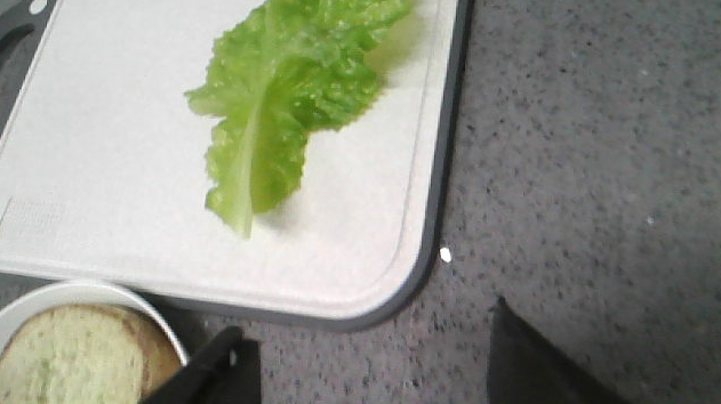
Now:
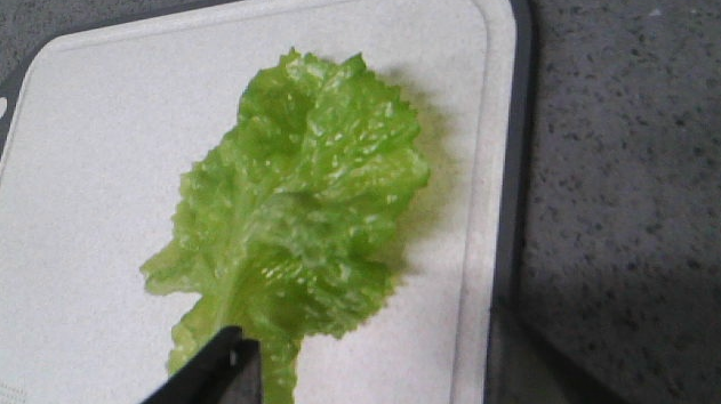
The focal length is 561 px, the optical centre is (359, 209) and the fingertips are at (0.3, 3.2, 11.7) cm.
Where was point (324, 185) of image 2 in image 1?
[335, 23]
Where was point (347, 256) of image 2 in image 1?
[355, 54]
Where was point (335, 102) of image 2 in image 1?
out of view
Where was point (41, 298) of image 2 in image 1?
[81, 136]
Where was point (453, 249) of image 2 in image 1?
[418, 70]
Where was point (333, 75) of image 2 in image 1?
out of view
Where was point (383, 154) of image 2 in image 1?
[378, 2]
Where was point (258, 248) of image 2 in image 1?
[285, 65]
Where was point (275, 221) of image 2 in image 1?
[302, 40]
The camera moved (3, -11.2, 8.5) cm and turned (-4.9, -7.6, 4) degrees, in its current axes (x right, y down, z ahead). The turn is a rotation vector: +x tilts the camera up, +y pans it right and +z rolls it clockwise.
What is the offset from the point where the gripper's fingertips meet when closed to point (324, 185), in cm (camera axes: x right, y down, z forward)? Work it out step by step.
In image 1: (335, 23)
Lens distortion: small
With the camera's turn undone = (335, 23) rotated by (4.9, 7.6, -4) degrees = (395, -33)
Parallax in y = -33 - 185 = -218 px
Pixels from centre = -33 - 209 = -242 px
Depth = (focal length · move down - pixels from centre · move ahead) / parallax = (561 · (-11.2) - (-242) · 8.5) / (-218) = (-6283.2 - (-2057)) / (-218) = -4226.2 / (-218) = 19.4 cm
Right of the camera = (x - centre x) · depth / focal length = (324 - 359) · 19.4 / 561 = -1.2 cm
Down from the camera = (y - centre y) · depth / focal length = (185 - 209) · 19.4 / 561 = -0.8 cm
From the fingertips = (right, down, depth) - fingertips = (-1.2, -0.8, 19.4) - (0.3, 3.2, 11.7) = (-1.5, -4.0, 7.7) cm
Would the fingertips close on that exact spot? no
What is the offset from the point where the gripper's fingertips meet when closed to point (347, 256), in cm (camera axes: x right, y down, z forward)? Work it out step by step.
In image 1: (355, 54)
Lens distortion: small
With the camera's turn undone = (355, 54) rotated by (4.9, 7.6, -4) degrees = (418, -2)
Parallax in y = -2 - 256 = -258 px
Pixels from centre = -2 - 209 = -211 px
Depth = (focal length · move down - pixels from centre · move ahead) / parallax = (561 · (-11.2) - (-211) · 8.5) / (-258) = (-6283.2 - (-1793.5)) / (-258) = -4489.7 / (-258) = 17.4 cm
Right of the camera = (x - centre x) · depth / focal length = (347 - 359) · 17.4 / 561 = -0.4 cm
Down from the camera = (y - centre y) · depth / focal length = (256 - 209) · 17.4 / 561 = 1.5 cm
From the fingertips = (right, down, depth) - fingertips = (-0.4, 1.5, 17.4) - (0.3, 3.2, 11.7) = (-0.7, -1.7, 5.7) cm
Would the fingertips close on that exact spot? no
